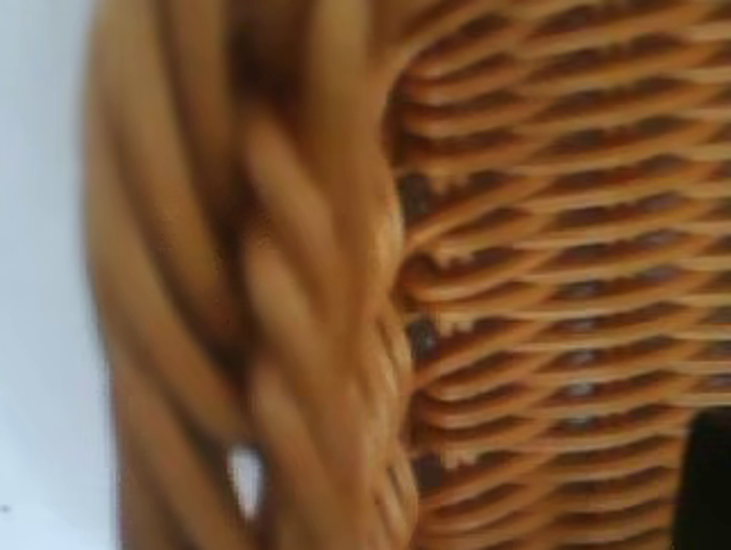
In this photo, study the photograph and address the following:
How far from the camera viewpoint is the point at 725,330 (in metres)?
0.176

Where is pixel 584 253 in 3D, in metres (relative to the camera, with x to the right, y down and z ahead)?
(0.031, -0.003, 0.167)

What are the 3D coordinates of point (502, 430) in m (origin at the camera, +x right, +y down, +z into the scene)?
(0.020, 0.023, 0.174)

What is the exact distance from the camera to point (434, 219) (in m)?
0.160

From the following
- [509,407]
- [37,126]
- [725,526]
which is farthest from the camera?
[509,407]

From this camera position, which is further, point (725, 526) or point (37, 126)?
point (37, 126)

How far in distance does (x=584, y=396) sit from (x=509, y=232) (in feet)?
0.095

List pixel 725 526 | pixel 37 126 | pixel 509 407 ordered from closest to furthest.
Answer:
pixel 725 526 < pixel 37 126 < pixel 509 407

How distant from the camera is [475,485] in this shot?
0.176 metres

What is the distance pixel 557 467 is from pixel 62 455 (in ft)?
0.239

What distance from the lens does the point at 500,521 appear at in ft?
0.584

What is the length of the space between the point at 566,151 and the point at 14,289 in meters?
0.078

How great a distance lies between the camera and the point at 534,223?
6.45 inches

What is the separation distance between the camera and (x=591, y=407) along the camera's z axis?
0.175 m

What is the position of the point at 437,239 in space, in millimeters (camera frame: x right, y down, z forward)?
(10, -5, 162)

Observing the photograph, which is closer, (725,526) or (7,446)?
(725,526)

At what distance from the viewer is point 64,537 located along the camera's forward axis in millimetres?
174

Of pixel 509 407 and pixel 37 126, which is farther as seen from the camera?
pixel 509 407

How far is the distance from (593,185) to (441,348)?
31 mm

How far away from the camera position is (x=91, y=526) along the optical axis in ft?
0.572

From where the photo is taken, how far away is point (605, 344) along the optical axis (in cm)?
17.3

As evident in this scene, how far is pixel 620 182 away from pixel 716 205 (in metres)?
0.015

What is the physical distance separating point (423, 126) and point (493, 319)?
3.0cm
